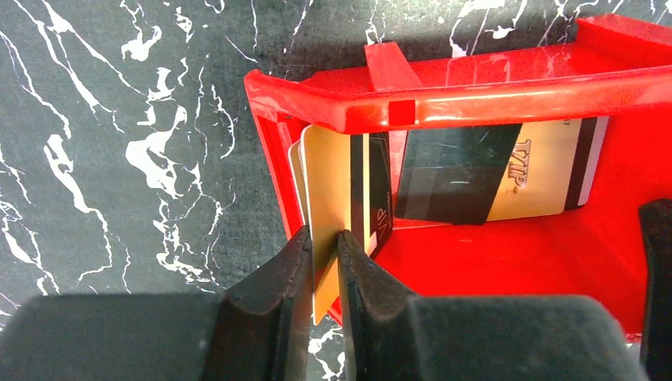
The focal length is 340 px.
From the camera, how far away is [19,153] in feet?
0.62

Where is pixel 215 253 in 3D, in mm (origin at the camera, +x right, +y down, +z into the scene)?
(-77, 40, 230)

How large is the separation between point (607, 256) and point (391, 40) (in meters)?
0.15

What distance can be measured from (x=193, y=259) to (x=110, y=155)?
8.5 centimetres

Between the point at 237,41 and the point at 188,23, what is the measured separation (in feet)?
0.07

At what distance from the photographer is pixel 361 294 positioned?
7.8 cm

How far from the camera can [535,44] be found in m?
0.15

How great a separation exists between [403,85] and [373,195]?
0.08 m

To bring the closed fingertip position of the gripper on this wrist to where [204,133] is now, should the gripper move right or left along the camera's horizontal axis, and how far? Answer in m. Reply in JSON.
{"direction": "left", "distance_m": 0.065}

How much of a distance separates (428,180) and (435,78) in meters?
0.07

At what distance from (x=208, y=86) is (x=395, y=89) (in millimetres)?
111

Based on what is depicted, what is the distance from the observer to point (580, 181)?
185 mm

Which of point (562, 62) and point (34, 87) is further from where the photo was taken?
point (34, 87)

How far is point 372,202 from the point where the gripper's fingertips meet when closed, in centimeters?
3.1

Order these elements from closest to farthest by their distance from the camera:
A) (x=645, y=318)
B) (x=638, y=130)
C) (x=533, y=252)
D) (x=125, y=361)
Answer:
(x=125, y=361) → (x=645, y=318) → (x=638, y=130) → (x=533, y=252)

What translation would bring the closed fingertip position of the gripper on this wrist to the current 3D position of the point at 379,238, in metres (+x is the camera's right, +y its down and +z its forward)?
(0.030, 0.007, 0.041)

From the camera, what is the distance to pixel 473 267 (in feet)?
0.59

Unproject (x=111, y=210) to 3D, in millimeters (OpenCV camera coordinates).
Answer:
(-136, 11, 211)

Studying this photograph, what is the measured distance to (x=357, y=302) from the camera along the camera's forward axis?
0.237 feet

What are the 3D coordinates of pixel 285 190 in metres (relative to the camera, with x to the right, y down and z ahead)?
(-0.019, -0.002, 0.148)

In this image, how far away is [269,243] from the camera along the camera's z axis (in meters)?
0.22

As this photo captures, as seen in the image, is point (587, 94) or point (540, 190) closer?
point (587, 94)

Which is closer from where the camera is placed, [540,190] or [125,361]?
[125,361]

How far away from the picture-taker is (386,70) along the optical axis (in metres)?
0.11

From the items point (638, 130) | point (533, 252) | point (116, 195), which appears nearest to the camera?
point (638, 130)

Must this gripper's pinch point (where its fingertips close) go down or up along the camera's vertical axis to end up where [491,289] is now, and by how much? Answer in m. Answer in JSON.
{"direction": "down", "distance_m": 0.030}

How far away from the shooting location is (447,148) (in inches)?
7.08
